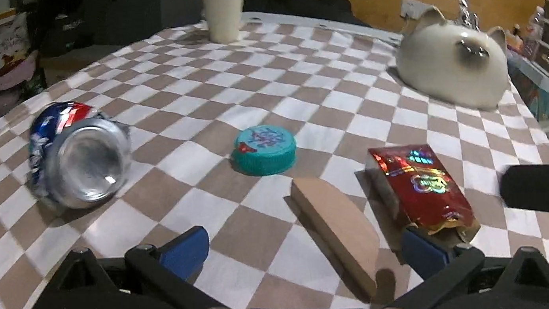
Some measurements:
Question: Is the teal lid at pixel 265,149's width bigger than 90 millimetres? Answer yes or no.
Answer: No.

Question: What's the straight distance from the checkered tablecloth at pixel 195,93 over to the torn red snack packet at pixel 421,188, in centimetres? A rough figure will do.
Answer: Roughly 27 centimetres.

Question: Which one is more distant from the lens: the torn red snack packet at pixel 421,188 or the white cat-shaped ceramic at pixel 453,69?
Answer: The white cat-shaped ceramic.

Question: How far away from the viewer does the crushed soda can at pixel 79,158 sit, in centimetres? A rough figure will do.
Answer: Roughly 15 centimetres.

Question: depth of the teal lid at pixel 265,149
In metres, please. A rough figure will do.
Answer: Roughly 0.22 metres.

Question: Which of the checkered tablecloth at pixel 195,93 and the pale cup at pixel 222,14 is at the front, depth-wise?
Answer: The checkered tablecloth.

